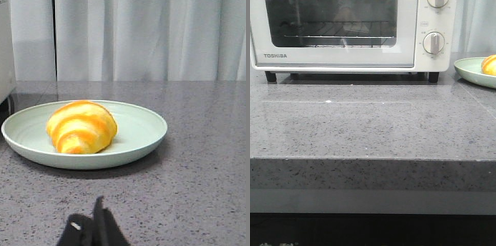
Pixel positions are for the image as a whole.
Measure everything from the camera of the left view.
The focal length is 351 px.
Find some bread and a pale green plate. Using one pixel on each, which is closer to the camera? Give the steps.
Bread: pixel (81, 126), depth ≈ 38.0 cm
Pale green plate: pixel (144, 126), depth ≈ 45.9 cm
Comparison: 38.0 < 45.9
Answer: bread
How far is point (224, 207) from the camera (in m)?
0.305
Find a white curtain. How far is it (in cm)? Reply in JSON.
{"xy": [159, 31], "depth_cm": 71.5}
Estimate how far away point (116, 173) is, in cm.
36.5
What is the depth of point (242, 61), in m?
0.729
